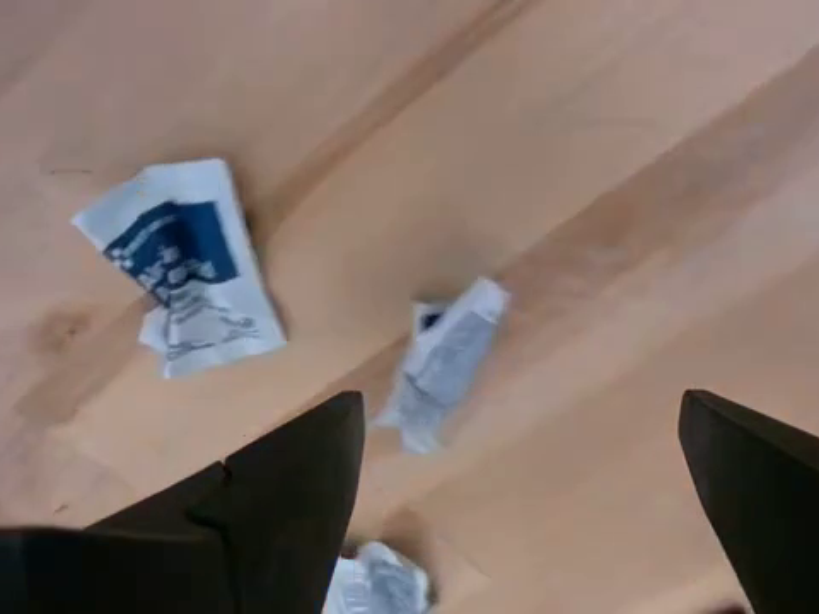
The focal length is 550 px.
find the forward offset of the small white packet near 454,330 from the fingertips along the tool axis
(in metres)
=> The small white packet near 454,330: 0.028 metres.
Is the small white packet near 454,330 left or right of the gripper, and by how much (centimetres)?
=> For the small white packet near 454,330: 1.4 centimetres left.
